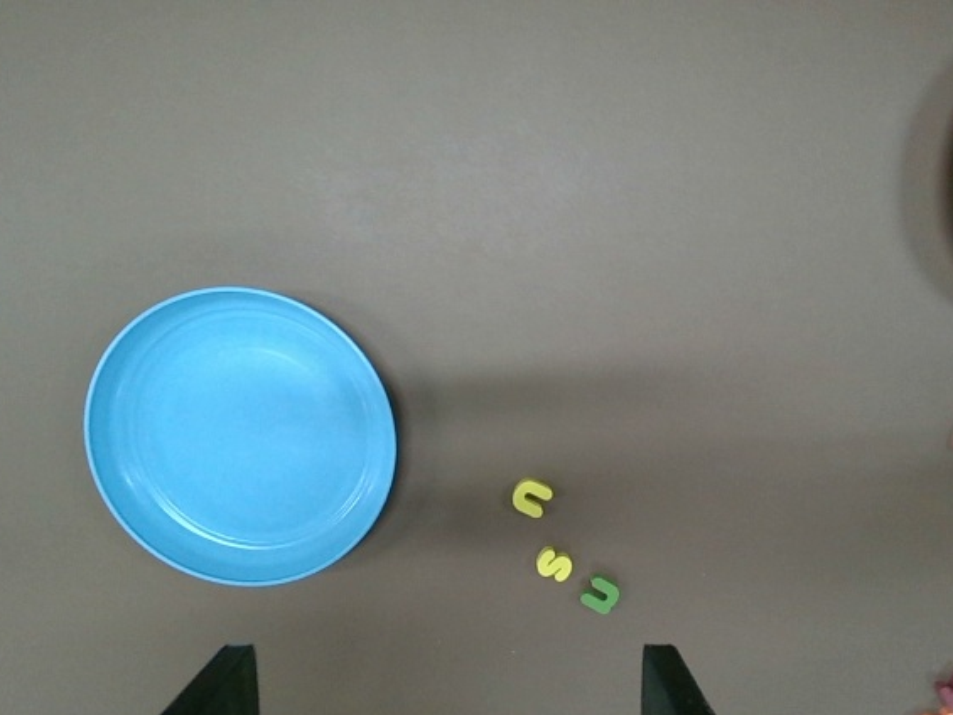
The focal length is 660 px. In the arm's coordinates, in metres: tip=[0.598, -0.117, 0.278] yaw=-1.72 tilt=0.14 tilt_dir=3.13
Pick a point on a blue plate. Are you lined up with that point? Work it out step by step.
Blue plate: pixel (238, 425)
Going straight down, the gripper lands at: (468, 408)
Error right in the picture ≈ -0.155 m
Error up in the picture ≈ -0.008 m
Picture right, in the arm's axes = (cos(yaw), sin(yaw)) = (cos(-1.72), sin(-1.72)) = (-0.149, -0.989)
Picture up, in the arm's axes = (-sin(yaw), cos(yaw)) = (0.989, -0.149)
Move = error right × picture right + error up × picture up = -0.155 × (-0.149, -0.989) + (-0.008) × (0.989, -0.149) = (0.015, 0.154) m
Target = tip + move = (0.598, -0.117) + (0.015, 0.154) = (0.613, 0.037) m
Length of the move = √(0.015² + 0.154²) = 0.155 m
Lined up (within 0.02 m)? 0.155 ≥ 0.02, so no
